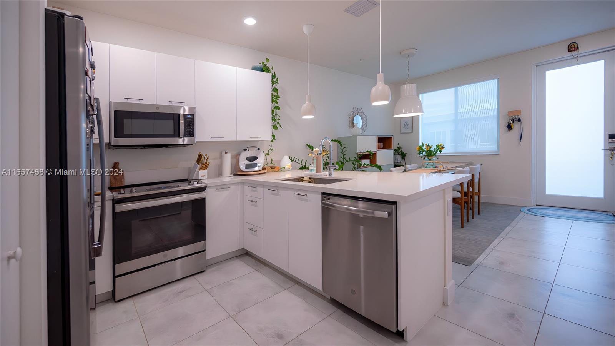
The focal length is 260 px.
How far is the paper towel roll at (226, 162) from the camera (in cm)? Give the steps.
Edge pixels: (225, 150), (225, 177)
Real size ≈ 33.6 cm
Size in pixels = 177 − 150 = 27 px
Distance = focal length × real size ÷ size in pixels = 260 × 33.6 ÷ 27 = 323.6 cm
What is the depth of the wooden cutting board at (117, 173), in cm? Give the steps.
Edge pixels: (116, 161), (117, 187)
Real size ≈ 25.7 cm
Size in pixels = √((117 − 116)² + (187 − 161)²) = 26 px
Distance = focal length × real size ÷ size in pixels = 260 × 25.7 ÷ 26 = 257.0 cm
